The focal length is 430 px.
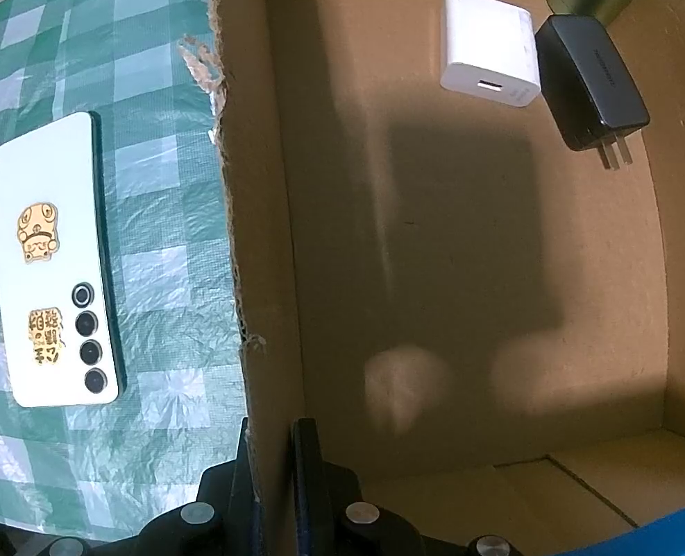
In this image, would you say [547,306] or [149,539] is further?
[547,306]

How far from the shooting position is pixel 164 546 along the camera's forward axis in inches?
2.35

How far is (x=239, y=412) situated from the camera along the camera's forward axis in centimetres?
19.1

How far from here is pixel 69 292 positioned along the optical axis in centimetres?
18.5

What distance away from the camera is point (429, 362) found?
193 millimetres

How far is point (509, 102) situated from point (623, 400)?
0.564 ft

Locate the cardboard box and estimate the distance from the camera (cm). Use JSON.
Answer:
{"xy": [484, 240], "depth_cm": 19.7}

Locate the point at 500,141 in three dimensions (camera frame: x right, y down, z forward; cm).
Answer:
(8.3, -7.0, 20.1)

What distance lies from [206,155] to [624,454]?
10.38 inches

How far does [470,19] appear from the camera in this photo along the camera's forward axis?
17.6 centimetres

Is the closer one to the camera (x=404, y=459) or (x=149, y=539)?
(x=149, y=539)

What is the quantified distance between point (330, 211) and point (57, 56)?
20.1 centimetres

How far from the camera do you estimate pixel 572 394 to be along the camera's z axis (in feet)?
0.641

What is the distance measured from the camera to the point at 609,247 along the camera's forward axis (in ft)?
0.659

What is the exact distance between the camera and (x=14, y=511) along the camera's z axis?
18.0 cm

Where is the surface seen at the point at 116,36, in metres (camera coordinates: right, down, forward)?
(-0.125, -0.149, 0.198)

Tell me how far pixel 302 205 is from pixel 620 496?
19.4 centimetres
